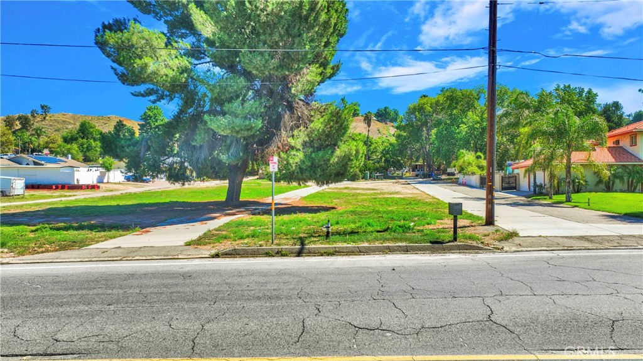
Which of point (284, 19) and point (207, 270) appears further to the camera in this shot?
point (284, 19)

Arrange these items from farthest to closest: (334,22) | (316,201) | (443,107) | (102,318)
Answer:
(443,107) > (316,201) > (334,22) > (102,318)

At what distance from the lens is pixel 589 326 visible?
411 centimetres

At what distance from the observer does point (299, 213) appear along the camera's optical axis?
16.9 meters

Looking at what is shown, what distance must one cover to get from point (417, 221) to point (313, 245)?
527cm

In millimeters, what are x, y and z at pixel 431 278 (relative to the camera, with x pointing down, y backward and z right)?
(1777, -6254, 1999)

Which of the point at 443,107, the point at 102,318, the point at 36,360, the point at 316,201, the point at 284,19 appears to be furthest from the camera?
the point at 443,107

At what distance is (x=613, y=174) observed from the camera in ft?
89.0

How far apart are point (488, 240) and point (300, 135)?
10441 millimetres

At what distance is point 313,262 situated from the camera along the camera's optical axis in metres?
7.75

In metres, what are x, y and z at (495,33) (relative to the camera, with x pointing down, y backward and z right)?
(-4.98, -11.69, 5.89)

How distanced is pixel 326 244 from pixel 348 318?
4.72 metres

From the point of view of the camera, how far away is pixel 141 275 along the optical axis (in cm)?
683

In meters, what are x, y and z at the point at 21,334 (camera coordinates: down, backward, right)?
(1.87, -4.17, -3.64)

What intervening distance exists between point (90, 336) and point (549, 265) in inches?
318

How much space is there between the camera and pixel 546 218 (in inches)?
552

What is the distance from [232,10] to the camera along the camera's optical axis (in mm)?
15688

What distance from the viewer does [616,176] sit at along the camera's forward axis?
88.8ft

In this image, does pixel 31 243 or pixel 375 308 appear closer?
pixel 375 308

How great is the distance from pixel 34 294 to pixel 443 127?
64.5 metres

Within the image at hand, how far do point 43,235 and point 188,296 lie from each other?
9173mm

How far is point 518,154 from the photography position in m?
32.8

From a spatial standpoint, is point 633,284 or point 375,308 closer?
point 375,308
